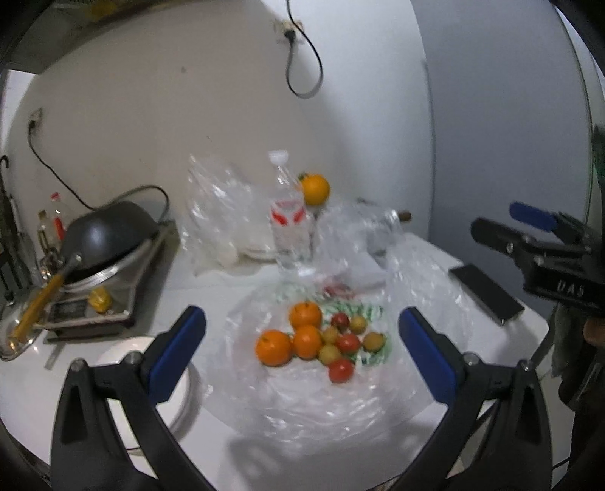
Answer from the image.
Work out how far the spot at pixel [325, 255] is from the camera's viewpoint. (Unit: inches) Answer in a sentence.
I'd estimate 14.0 in.
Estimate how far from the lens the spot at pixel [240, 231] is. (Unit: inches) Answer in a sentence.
That's 15.8 in.
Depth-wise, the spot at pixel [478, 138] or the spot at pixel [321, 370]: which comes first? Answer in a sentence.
That would be the spot at pixel [321, 370].
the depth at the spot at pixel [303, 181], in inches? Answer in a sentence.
The spot at pixel [303, 181] sits about 24.5 in away.
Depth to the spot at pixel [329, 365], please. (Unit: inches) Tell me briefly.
Around 9.1 in.
